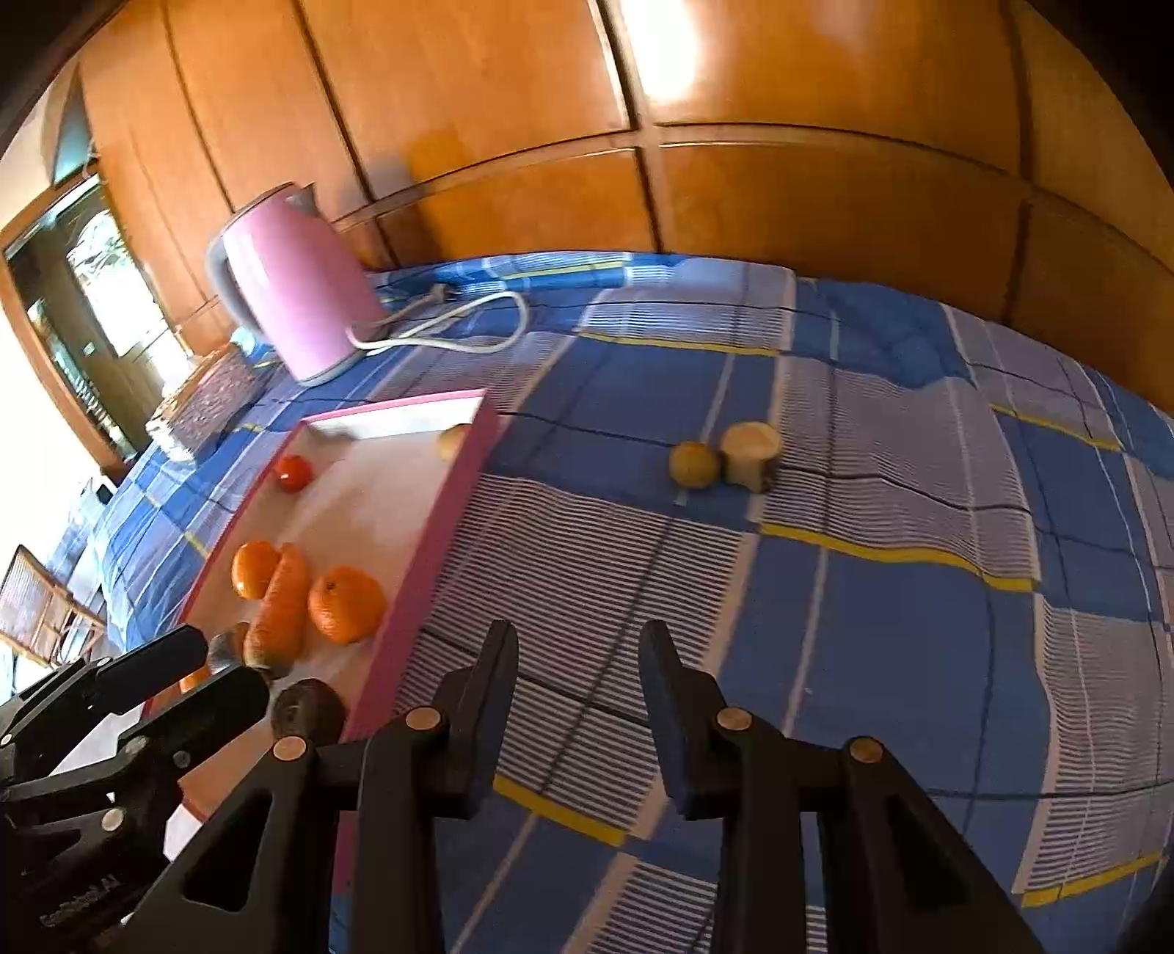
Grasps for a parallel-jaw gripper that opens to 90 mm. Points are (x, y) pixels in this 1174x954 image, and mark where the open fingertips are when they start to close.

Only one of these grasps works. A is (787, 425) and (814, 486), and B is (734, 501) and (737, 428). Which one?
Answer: B

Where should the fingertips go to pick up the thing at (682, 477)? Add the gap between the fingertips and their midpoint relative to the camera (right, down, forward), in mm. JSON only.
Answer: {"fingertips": [[644, 464], [805, 470]], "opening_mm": 89, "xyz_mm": [79, -24, 233]}

